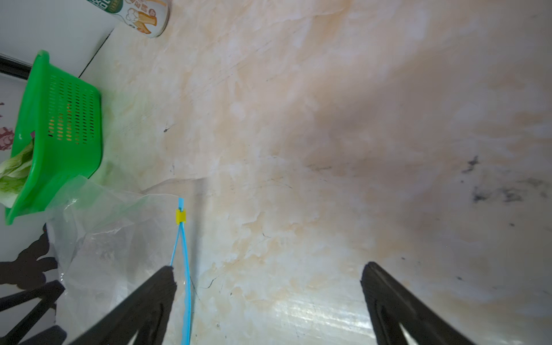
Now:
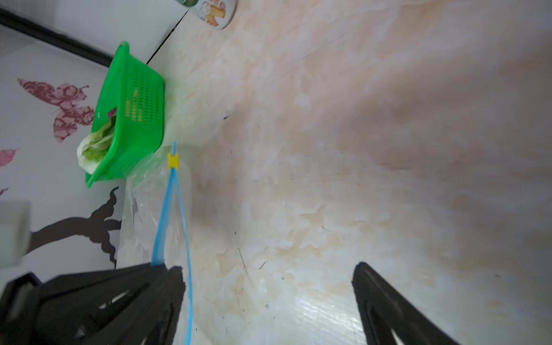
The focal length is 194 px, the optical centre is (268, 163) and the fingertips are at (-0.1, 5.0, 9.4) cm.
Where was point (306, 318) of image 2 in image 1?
[255, 331]
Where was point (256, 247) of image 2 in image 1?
[204, 264]
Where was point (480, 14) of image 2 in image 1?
[373, 23]
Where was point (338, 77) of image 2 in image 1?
[266, 84]
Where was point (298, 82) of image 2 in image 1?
[232, 89]
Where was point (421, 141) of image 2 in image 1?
[338, 141]
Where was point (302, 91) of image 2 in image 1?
[236, 99]
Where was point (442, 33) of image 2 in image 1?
[346, 40]
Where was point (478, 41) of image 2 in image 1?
[373, 47]
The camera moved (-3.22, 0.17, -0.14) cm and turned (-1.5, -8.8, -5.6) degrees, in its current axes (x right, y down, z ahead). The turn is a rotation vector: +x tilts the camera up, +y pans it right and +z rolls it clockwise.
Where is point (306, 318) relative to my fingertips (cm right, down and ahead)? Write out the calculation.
Same point in image 1: (255, 331)
Lens distortion: small
With the camera's turn undone = (255, 331) rotated by (1.5, 8.8, 5.6) degrees = (269, 321)
Parallax in x = 269 - 306 = -37 px
Pixels from centre = 269 - 268 = 1 px
Depth = (focal length * move right - pixels from centre * move ahead) / parallax = (194 * (-3.22) - 1 * (-0.14)) / (-37) = (-624.68 - (-0.14)) / (-37) = -624.54 / (-37) = 16.9 cm
Right of the camera ≈ 3.4 cm
Down from the camera ≈ 12.6 cm
Offset = (right, down, depth) - fingertips = (3.4, 12.6, 16.9) - (-0.1, 5.0, 9.4) = (3.5, 7.6, 7.5) cm
Between the fingers? no
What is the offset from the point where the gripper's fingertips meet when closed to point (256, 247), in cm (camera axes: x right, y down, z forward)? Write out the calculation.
Same point in image 1: (204, 264)
Lens distortion: small
With the camera's turn undone = (204, 264) rotated by (1.5, 8.8, 5.6) degrees = (228, 249)
Parallax in x = 228 - 256 = -28 px
Pixels from centre = 228 - 268 = -40 px
Depth = (focal length * move right - pixels from centre * move ahead) / parallax = (194 * (-3.22) - (-40) * (-0.14)) / (-28) = (-624.68 - 5.6) / (-28) = -630.28 / (-28) = 22.5 cm
Right of the camera ≈ -1.3 cm
Down from the camera ≈ 9.1 cm
Offset = (right, down, depth) - fingertips = (-1.3, 9.1, 22.5) - (-0.1, 5.0, 9.4) = (-1.2, 4.1, 13.1) cm
Between the fingers? no
